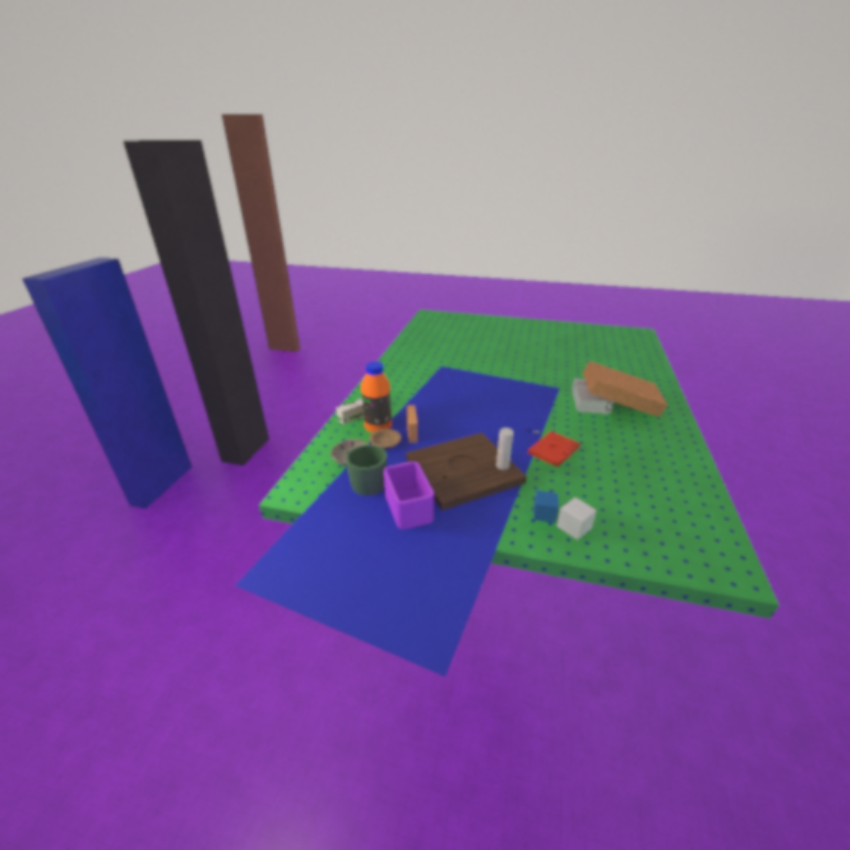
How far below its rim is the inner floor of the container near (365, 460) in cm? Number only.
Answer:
5.2
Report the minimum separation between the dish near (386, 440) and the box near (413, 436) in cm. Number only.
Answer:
1.4
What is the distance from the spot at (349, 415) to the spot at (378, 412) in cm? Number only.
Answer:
7.5
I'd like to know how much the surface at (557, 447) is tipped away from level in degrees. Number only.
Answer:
1
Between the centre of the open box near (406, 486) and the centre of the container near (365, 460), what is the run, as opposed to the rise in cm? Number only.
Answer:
8.0
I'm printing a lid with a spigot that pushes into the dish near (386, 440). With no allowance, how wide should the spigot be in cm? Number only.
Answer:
4.5
